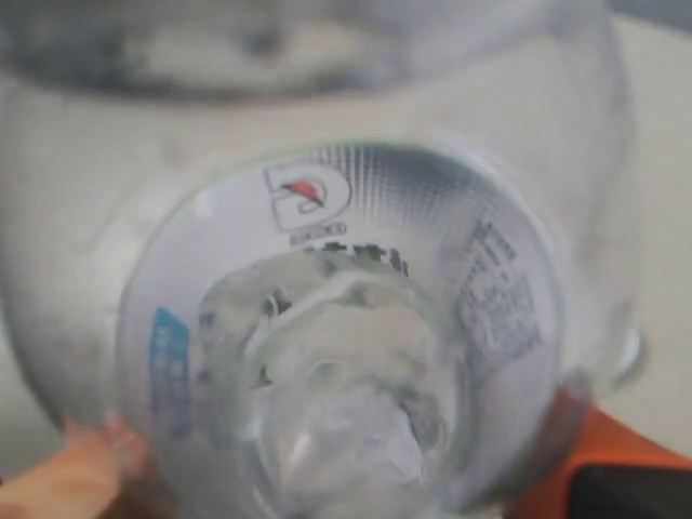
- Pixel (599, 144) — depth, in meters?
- 0.481 m from the camera.
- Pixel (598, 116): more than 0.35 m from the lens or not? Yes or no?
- yes
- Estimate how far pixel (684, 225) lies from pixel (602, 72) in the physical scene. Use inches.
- ~7.1 in
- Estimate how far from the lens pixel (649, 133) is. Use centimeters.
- 49.1 cm, roughly.
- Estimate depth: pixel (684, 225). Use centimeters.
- Looks like 43.4 cm.
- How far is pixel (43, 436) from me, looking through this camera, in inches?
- The depth is 15.5 in.
